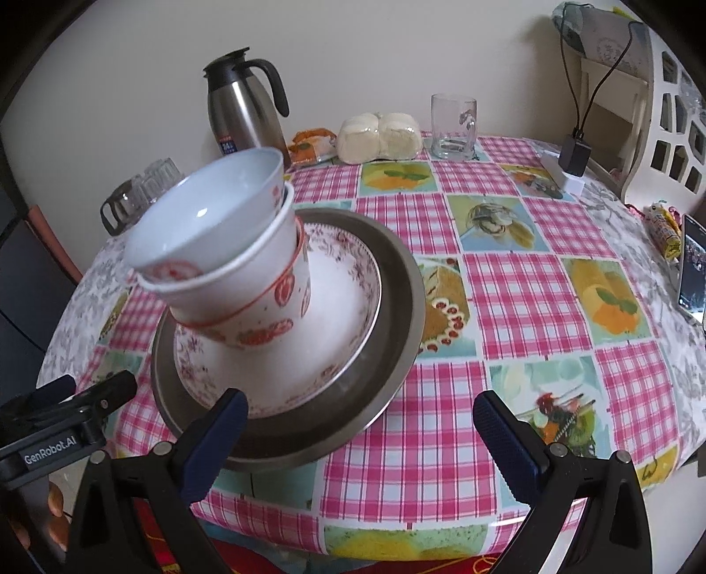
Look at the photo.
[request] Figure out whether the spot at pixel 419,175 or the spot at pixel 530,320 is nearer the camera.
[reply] the spot at pixel 530,320
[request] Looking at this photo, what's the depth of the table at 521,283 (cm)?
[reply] 24.3 centimetres
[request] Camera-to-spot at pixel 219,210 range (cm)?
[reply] 17.3 centimetres
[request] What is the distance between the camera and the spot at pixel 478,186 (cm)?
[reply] 34.8 centimetres
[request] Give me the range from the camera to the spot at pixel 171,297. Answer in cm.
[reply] 12.1 centimetres
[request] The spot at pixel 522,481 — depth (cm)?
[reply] 6.2 centimetres
